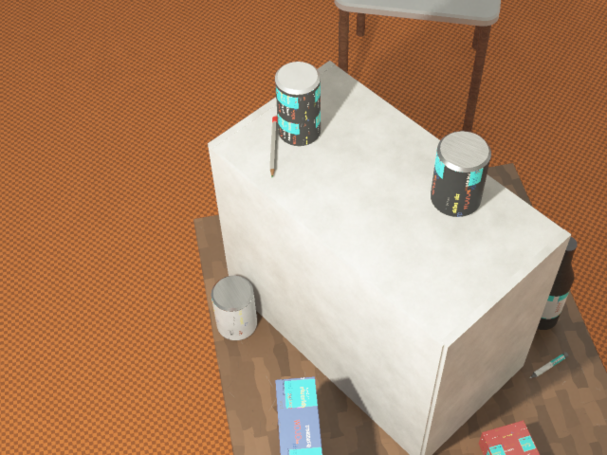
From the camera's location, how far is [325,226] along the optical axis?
1331mm

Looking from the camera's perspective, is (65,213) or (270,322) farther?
(65,213)

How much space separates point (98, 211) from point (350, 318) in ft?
4.658

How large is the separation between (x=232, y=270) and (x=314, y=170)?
1.190ft

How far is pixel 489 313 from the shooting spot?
4.124 ft

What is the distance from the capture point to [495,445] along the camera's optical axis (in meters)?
1.498

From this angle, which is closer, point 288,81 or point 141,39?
point 288,81

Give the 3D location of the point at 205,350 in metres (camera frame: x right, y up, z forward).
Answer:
(-0.251, -0.315, 2.369)

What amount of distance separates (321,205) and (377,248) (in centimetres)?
11.0

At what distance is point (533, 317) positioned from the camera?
4.785 feet

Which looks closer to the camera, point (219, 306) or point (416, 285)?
point (416, 285)

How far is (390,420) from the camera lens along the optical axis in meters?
1.517

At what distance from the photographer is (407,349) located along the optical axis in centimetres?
130.2

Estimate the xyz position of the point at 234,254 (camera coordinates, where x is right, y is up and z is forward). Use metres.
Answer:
(-0.121, -0.047, 1.622)

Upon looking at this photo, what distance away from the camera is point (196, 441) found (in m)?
2.223

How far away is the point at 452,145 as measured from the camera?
50.04 inches

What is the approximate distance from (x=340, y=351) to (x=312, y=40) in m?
1.742
